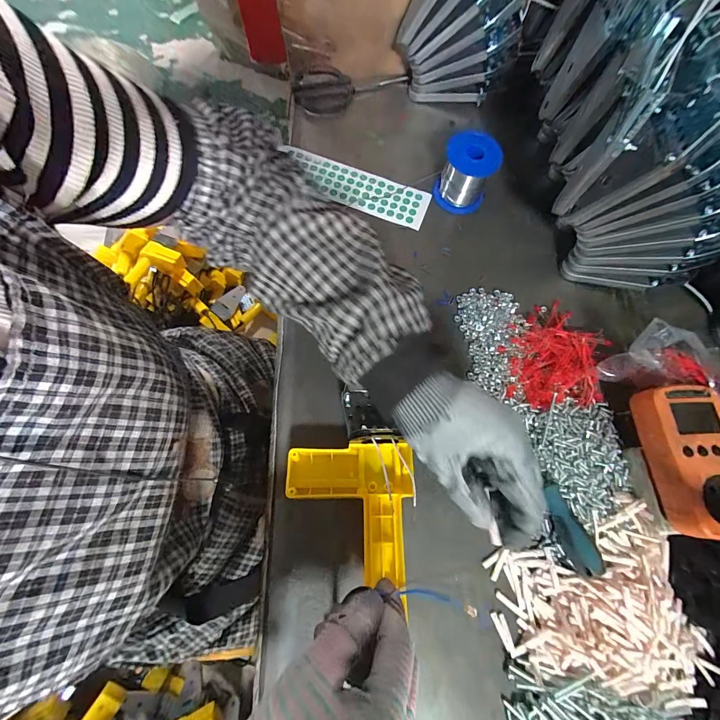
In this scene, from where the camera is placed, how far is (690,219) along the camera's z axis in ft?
1.016

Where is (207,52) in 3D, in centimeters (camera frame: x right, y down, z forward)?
(-83.1, -167.9, 185.4)

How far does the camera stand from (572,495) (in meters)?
0.330

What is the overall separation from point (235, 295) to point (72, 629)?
1153 millimetres

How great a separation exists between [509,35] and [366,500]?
21.59 inches

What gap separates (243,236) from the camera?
26.7cm

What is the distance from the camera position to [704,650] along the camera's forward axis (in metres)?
0.298

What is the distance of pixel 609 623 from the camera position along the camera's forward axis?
0.960 feet

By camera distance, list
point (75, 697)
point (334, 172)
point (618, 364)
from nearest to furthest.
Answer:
point (618, 364) < point (334, 172) < point (75, 697)

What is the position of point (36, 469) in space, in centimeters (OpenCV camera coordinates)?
(-15.5, 5.2, 16.2)

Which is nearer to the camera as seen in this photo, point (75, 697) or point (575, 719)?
point (575, 719)

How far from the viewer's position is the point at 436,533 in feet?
1.075

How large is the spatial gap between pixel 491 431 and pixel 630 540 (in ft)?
0.798

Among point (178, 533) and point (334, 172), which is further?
point (334, 172)

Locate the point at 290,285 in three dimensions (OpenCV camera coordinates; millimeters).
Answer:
(-53, -57, 258)

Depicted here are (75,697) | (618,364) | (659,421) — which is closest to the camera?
(659,421)

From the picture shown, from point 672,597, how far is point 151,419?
0.444 meters

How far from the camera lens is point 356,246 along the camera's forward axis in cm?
26.0

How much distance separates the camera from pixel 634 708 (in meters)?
0.276

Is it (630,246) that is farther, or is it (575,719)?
(630,246)

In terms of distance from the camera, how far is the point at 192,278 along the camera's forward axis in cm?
105.4

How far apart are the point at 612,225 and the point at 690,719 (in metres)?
0.443

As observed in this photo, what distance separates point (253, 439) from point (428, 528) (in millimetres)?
219
